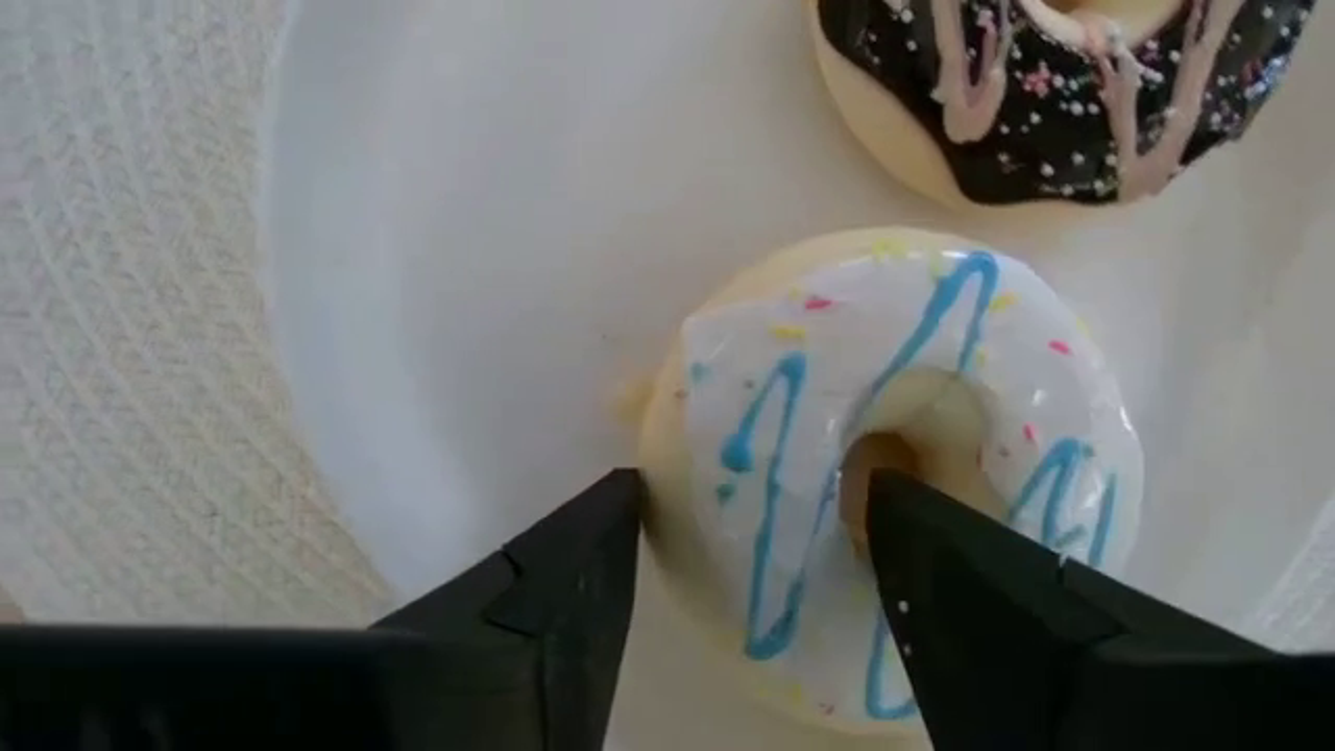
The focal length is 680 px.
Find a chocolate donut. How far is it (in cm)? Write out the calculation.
Pixel: (1046, 84)
Edges: (837, 105), (1263, 105)
Size in the image = 1263 - 837 = 426 px
True size: about 6.9 cm
Depth = focal length * true size / size in the image = 680 * 6.9 / 426 = 11.0 cm
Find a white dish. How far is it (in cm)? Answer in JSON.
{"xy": [462, 313], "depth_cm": 11.0}
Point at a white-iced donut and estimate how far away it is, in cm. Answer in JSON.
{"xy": [897, 451], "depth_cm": 11.2}
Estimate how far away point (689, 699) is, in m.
0.119
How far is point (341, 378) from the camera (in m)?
0.105
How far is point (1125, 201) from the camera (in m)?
0.112
